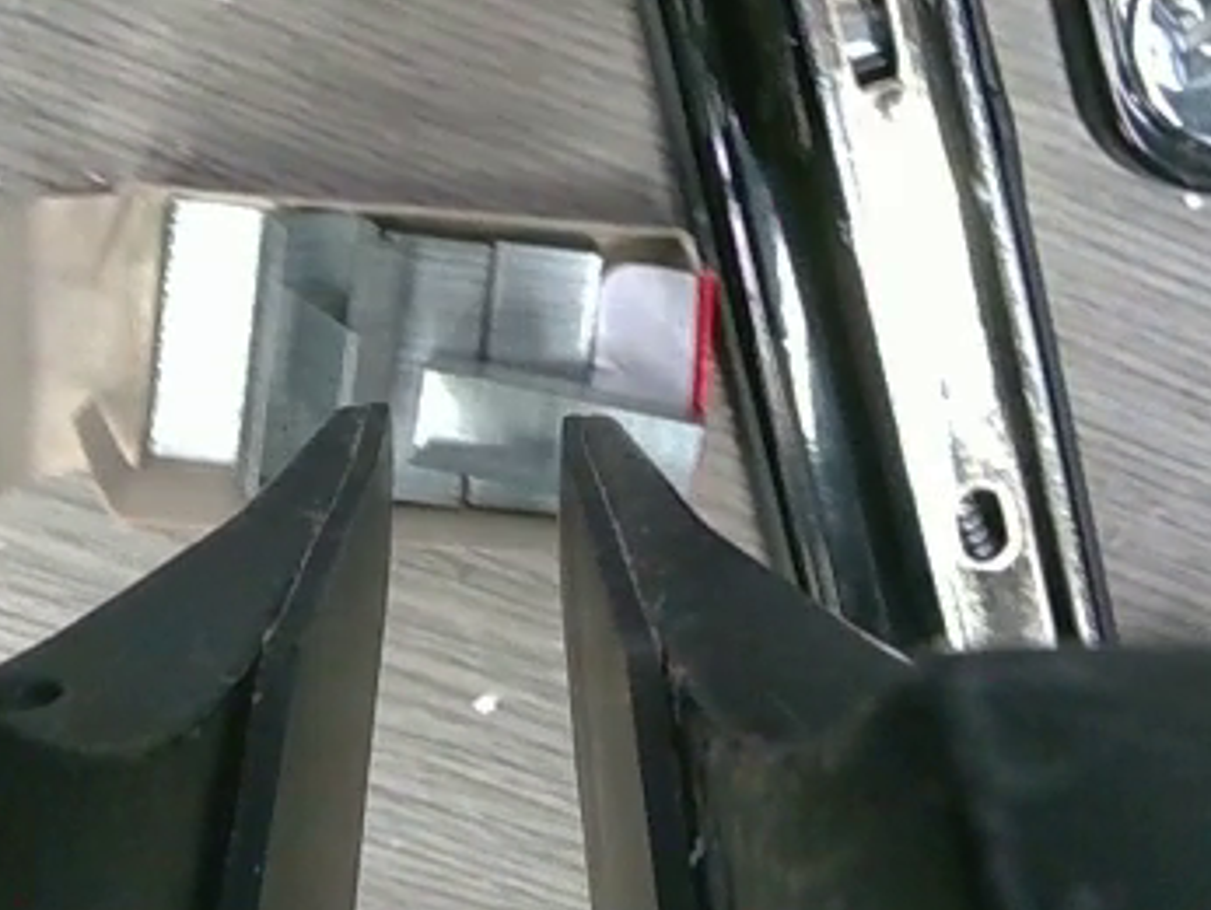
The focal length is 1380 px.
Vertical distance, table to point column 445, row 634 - 0.0 centimeters
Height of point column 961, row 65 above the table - 2.9 centimeters
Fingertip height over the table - 2.7 centimeters
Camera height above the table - 16.6 centimeters
